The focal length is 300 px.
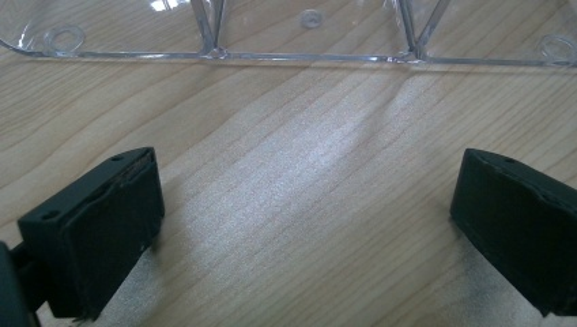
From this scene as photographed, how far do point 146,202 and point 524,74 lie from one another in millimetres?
148

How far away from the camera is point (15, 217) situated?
0.095 meters

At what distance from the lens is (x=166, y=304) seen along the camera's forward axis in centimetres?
8.6

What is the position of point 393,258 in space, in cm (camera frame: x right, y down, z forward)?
(3.3, 2.9, 9.2)

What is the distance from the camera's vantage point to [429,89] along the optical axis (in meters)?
0.116

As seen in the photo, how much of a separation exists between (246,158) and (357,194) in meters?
0.040

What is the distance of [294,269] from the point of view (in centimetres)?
9.0

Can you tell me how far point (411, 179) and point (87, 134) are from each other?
0.383 ft

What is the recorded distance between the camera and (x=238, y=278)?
8.9 cm

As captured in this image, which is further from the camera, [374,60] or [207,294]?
[374,60]

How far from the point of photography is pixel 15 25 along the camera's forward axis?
0.126 meters

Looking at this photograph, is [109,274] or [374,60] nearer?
[109,274]

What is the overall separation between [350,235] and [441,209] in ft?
0.106

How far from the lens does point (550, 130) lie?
0.110 meters

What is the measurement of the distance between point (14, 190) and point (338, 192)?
109 mm

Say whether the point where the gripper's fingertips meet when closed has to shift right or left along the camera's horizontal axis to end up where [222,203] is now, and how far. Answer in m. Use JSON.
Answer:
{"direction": "left", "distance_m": 0.027}

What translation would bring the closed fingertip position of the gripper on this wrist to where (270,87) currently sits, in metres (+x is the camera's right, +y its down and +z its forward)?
(-0.012, -0.025, 0.008)

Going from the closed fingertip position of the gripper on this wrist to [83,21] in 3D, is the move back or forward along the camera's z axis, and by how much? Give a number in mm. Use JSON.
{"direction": "forward", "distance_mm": 19}

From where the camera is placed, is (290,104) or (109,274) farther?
(290,104)

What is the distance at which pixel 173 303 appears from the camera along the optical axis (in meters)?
0.086

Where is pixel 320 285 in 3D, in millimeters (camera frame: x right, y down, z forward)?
(10, 37, 89)

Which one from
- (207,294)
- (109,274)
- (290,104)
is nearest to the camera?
(109,274)

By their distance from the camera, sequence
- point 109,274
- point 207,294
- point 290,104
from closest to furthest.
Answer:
point 109,274
point 207,294
point 290,104

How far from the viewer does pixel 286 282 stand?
0.291 feet

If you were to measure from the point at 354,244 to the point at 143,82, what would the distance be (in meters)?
0.099

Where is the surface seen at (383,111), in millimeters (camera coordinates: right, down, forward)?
(36, -20, 112)

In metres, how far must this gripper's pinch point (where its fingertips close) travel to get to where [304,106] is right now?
0.017
